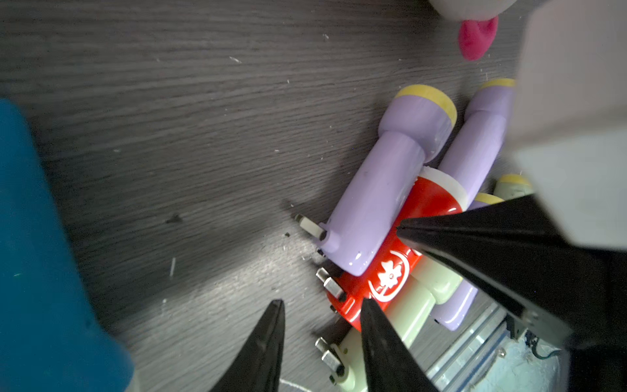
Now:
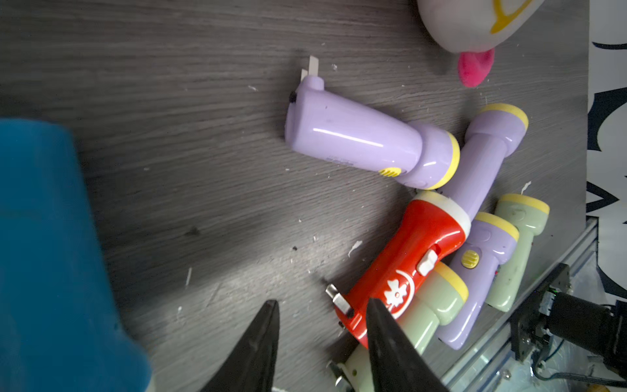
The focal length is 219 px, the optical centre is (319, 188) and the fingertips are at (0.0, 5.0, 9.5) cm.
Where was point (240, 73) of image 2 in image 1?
[219, 43]
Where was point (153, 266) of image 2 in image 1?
[131, 256]
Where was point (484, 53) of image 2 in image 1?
[487, 22]
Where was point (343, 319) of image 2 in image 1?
[335, 303]
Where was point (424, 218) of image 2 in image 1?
[421, 197]
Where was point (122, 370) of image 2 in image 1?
[98, 370]
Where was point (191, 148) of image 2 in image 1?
[167, 127]
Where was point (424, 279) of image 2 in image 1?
[419, 258]
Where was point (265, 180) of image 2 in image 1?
[253, 162]
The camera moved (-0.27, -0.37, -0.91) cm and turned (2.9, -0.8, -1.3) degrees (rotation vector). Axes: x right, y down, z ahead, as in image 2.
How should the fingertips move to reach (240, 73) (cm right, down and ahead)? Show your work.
In image 1: (219, 43)
Lens distortion: small
Corrected for the turn = (219, 43) rotated by (-2.9, 0.8, 1.3) degrees = (229, 57)
Parallax in y = 57 - 73 = -16 px
Pixels from centre = 57 - 188 = -131 px
Depth = (focal length · move down - pixels from centre · move ahead) / parallax = (219 · (-0.37) - (-131) · (-0.91)) / (-16) = (-81.03 - 119.21) / (-16) = -200.24 / (-16) = 12.5 cm
Right of the camera ≈ -4.5 cm
Down from the camera ≈ -6.1 cm
From the fingertips = (right, down, depth) - fingertips = (-4.5, -6.1, 12.5) - (0.0, 5.0, 9.5) = (-4.5, -11.1, 3.0) cm
Would the fingertips close on that exact spot? no
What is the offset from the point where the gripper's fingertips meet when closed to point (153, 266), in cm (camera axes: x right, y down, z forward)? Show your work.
In image 1: (131, 256)
Lens distortion: small
Corrected for the turn = (131, 256) rotated by (-2.9, 0.8, 1.3) degrees = (132, 263)
Parallax in x = 132 - 153 = -21 px
Pixels from centre = 132 - 319 = -187 px
Depth = (focal length · move right - pixels from centre · move ahead) / parallax = (219 · (-0.27) - (-187) · (-0.91)) / (-21) = (-59.13 - 170.17) / (-21) = -229.3 / (-21) = 10.9 cm
Right of the camera ≈ -8.3 cm
Down from the camera ≈ 3.6 cm
From the fingertips = (right, down, depth) - fingertips = (-8.3, 3.6, 10.9) - (0.0, 5.0, 9.5) = (-8.3, -1.4, 1.4) cm
Would the fingertips close on that exact spot? no
